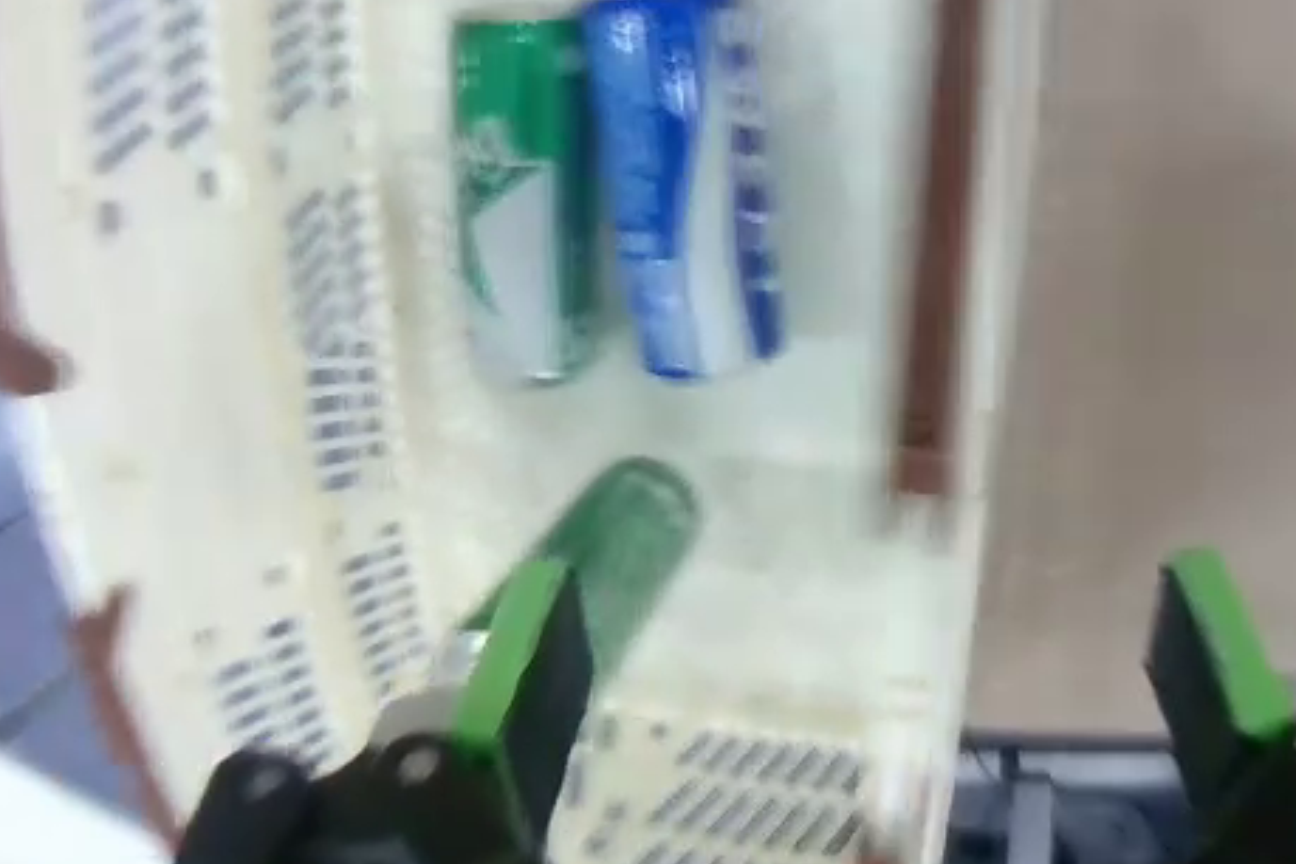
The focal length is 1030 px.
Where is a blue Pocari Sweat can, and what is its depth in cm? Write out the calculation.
Pixel: (673, 49)
Opposite edges: (608, 189), (765, 170)
Span in pixels = √((765 - 608)² + (189 - 170)²) = 158 px
True span ≈ 5.1 cm
Distance = focal length × true span / span in pixels = 1030 × 5.1 / 158 = 33.2 cm
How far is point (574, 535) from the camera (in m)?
0.351
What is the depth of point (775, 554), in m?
0.407
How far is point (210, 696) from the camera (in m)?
0.294
